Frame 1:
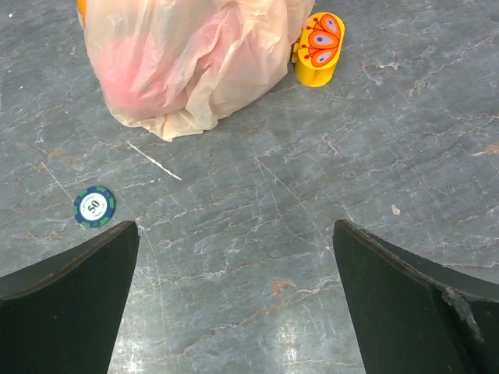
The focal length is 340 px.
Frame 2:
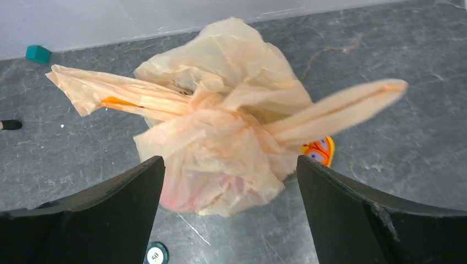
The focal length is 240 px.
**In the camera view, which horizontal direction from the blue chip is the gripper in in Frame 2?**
Right.

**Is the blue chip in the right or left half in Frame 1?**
Left.

